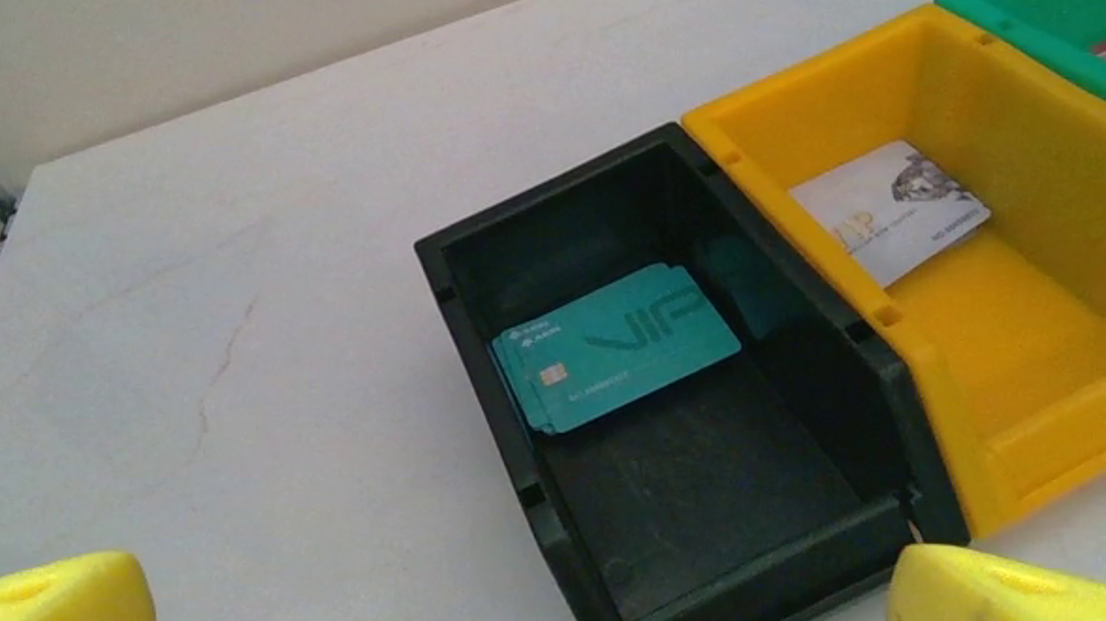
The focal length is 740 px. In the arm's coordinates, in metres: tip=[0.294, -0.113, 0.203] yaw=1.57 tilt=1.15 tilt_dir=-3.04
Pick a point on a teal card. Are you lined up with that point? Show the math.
Teal card: pixel (616, 347)
Where the gripper would land, going straight down: below the image
Gap right in the image ~ 0.005 m
Gap up in the image ~ 0.161 m
Image right, in the arm's axes = (cos(yaw), sin(yaw)) = (cos(1.57), sin(1.57)) = (0.001, 1.000)
Image up, in the arm's axes = (-sin(yaw), cos(yaw)) = (-1.000, 0.001)
Move = gap right * image right + gap up * image up = 0.005 * (0.001, 1.000) + 0.161 * (-1.000, 0.001) = (-0.161, 0.005) m
Target = tip + move = (0.294, -0.113) + (-0.161, 0.005) = (0.133, -0.108) m
Length of the move = sqrt((-0.161)**2 + 0.005**2) = 0.161 m
Lined up (within 0.02 m)? 0.161 >= 0.02, so no
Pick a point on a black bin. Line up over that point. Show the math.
Black bin: pixel (730, 484)
Where the gripper would land, going straight down: below the image
Gap right in the image ~ 0.042 m
Gap up in the image ~ 0.097 m
Image right, in the arm's axes = (cos(yaw), sin(yaw)) = (cos(1.57), sin(1.57)) = (0.001, 1.000)
Image up, in the arm's axes = (-sin(yaw), cos(yaw)) = (-1.000, 0.001)
Move = gap right * image right + gap up * image up = 0.042 * (0.001, 1.000) + 0.097 * (-1.000, 0.001) = (-0.097, 0.042) m
Target = tip + move = (0.294, -0.113) + (-0.097, 0.042) = (0.197, -0.071) m
Length of the move = sqrt((-0.097)**2 + 0.042**2) = 0.106 m
Lined up to begin with (within 0.02 m)? 0.106 >= 0.02, so no
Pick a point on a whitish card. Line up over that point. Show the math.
Whitish card: pixel (884, 211)
Where the gripper would land, going straight down: below the image
Gap right in the image ~ 0.130 m
Gap up in the image ~ 0.209 m
Image right, in the arm's axes = (cos(yaw), sin(yaw)) = (cos(1.57), sin(1.57)) = (0.001, 1.000)
Image up, in the arm's axes = (-sin(yaw), cos(yaw)) = (-1.000, 0.001)
Move = gap right * image right + gap up * image up = 0.130 * (0.001, 1.000) + 0.209 * (-1.000, 0.001) = (-0.209, 0.130) m
Target = tip + move = (0.294, -0.113) + (-0.209, 0.130) = (0.085, 0.017) m
Length of the move = sqrt((-0.209)**2 + 0.130**2) = 0.246 m
Lined up to begin with (within 0.02 m)? 0.246 >= 0.02, so no
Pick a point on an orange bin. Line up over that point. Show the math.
Orange bin: pixel (1012, 334)
Where the gripper would land, going straight down: below the image
Gap right in the image ~ 0.159 m
Gap up in the image ~ 0.145 m
Image right, in the arm's axes = (cos(yaw), sin(yaw)) = (cos(1.57), sin(1.57)) = (0.001, 1.000)
Image up, in the arm's axes = (-sin(yaw), cos(yaw)) = (-1.000, 0.001)
Move = gap right * image right + gap up * image up = 0.159 * (0.001, 1.000) + 0.145 * (-1.000, 0.001) = (-0.145, 0.159) m
Target = tip + move = (0.294, -0.113) + (-0.145, 0.159) = (0.149, 0.046) m
Length of the move = sqrt((-0.145)**2 + 0.159**2) = 0.215 m
Lined up to begin with (within 0.02 m)? 0.215 >= 0.02, so no
